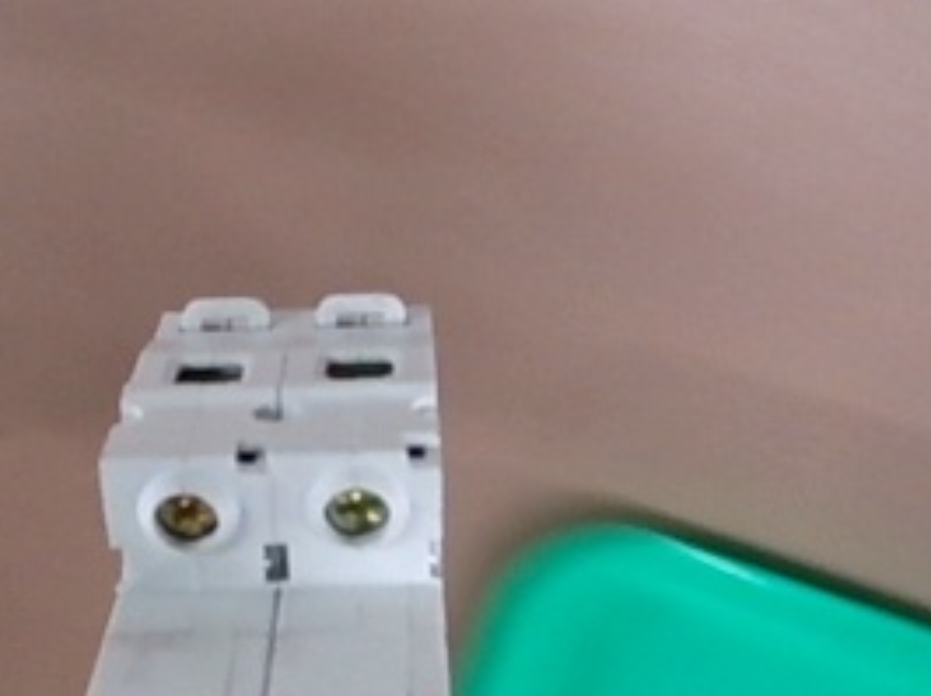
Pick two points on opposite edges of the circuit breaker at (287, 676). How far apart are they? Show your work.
Actual span ≈ 3.5 cm
Endpoints: (91, 680), (444, 674)
Span in pixels = √((444 - 91)² + (680 - 674)²) = 353 px
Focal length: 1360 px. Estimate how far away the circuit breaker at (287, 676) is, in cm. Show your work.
Distance from the camera = focal length · actual span / span in pixels = 1360 · 3.5 / 353 = 13.5 cm
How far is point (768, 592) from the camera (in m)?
0.35
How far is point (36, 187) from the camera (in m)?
0.38
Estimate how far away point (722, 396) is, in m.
0.36
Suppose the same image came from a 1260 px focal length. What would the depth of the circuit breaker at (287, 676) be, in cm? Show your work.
Distance from the camera = focal length · actual span / span in pixels = 1260 · 3.5 / 353 = 12.5 cm
